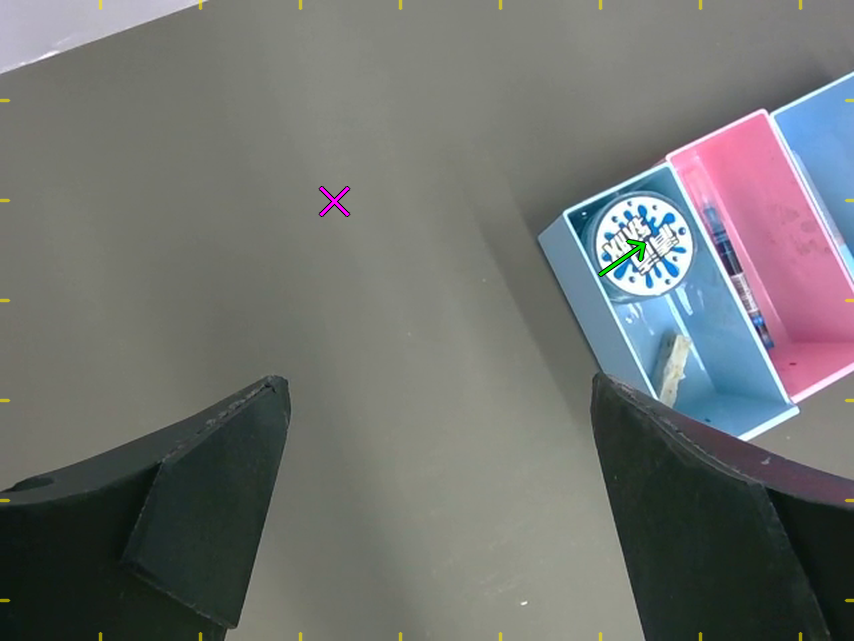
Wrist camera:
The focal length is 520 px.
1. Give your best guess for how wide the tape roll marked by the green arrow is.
0.059 m
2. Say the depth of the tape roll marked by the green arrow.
0.305 m
